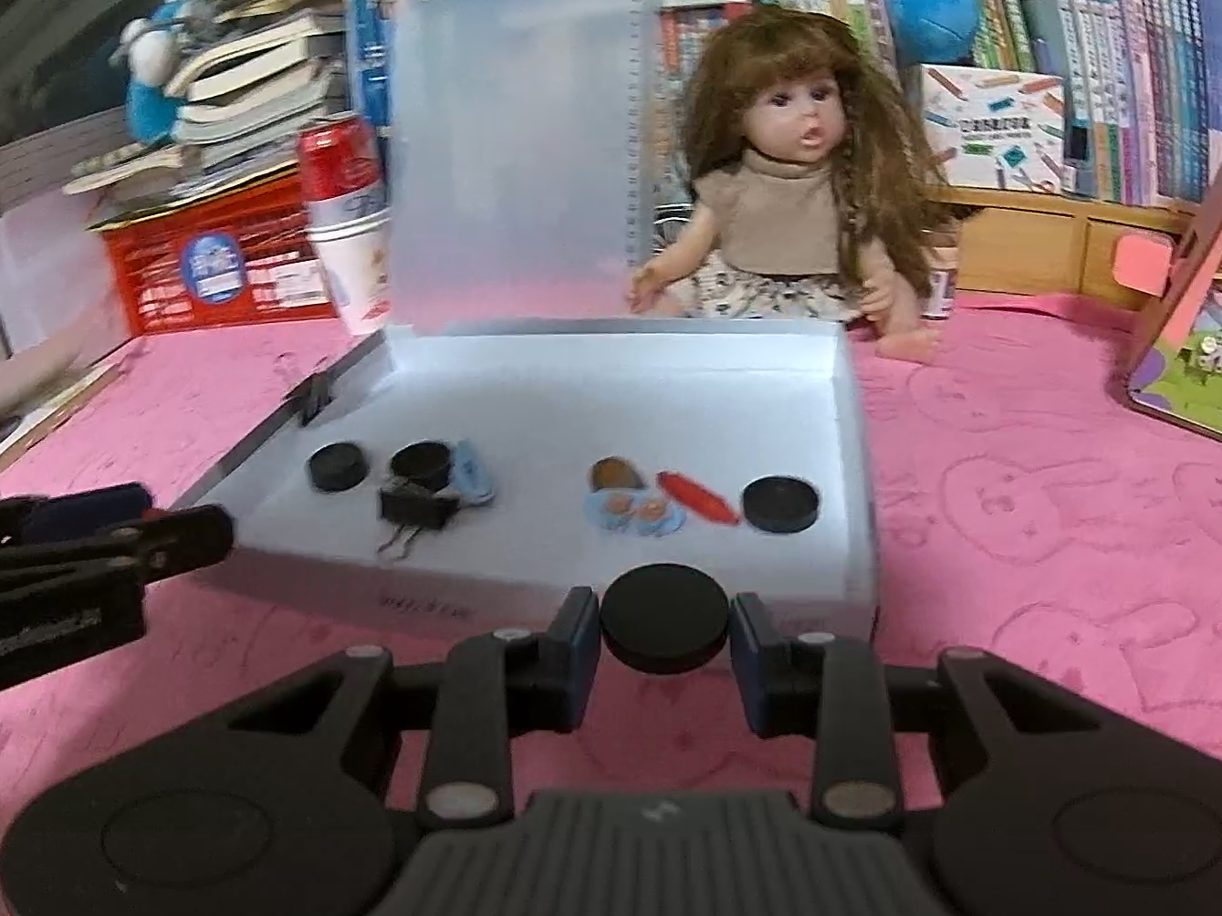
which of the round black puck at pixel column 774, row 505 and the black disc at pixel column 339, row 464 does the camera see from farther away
It's the black disc.

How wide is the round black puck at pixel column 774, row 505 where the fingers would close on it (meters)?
It's about 0.032 meters across.

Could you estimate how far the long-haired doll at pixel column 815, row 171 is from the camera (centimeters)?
About 41.4 centimeters from the camera.

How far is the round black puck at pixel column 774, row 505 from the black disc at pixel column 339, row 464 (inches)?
8.5 inches or so.

